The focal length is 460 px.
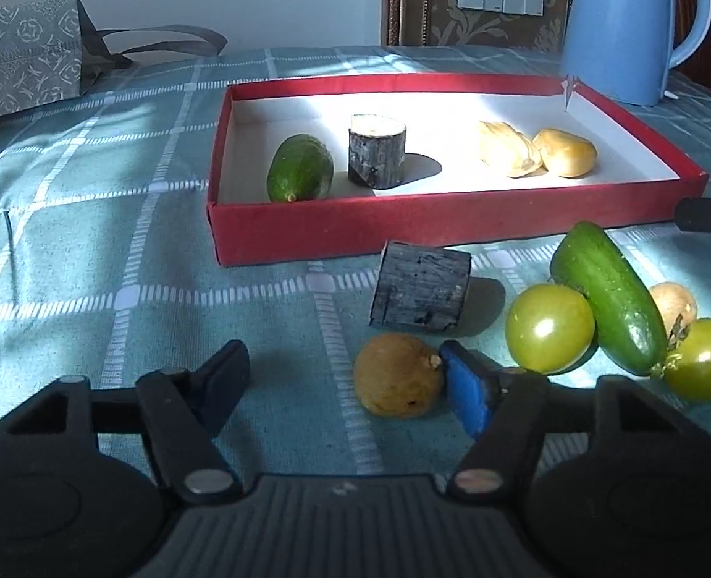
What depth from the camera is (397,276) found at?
0.542 feet

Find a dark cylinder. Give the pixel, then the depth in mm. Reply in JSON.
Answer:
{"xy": [421, 285], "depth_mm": 164}

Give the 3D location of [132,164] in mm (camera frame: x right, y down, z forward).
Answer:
(-159, -85, 291)

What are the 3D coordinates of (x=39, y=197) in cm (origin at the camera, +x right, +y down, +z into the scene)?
(-21.4, -5.6, 25.4)

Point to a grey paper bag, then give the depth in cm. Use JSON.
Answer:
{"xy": [1, 55], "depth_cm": 34.2}

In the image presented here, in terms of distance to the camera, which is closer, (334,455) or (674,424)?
(674,424)

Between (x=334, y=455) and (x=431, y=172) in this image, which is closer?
(x=334, y=455)

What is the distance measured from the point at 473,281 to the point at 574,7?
19.39 inches

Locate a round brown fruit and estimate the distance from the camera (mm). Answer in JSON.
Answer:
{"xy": [399, 375], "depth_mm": 142}

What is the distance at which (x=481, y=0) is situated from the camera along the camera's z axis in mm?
638

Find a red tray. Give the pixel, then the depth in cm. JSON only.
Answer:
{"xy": [458, 232], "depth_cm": 22.0}

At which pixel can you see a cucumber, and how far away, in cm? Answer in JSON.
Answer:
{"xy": [610, 297], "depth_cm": 16.3}

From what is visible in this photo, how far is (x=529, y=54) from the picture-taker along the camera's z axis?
59.9 cm

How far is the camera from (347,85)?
13.46 inches

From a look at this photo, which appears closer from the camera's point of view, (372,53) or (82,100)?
(82,100)

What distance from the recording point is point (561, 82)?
14.56 inches

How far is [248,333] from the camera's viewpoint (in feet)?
0.597

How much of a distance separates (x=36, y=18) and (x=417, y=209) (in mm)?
455

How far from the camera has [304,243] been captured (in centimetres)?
20.7

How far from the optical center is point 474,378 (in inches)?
4.29

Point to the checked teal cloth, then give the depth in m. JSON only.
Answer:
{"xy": [81, 247], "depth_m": 0.215}

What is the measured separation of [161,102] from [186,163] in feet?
0.500

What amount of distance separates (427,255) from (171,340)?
105 mm
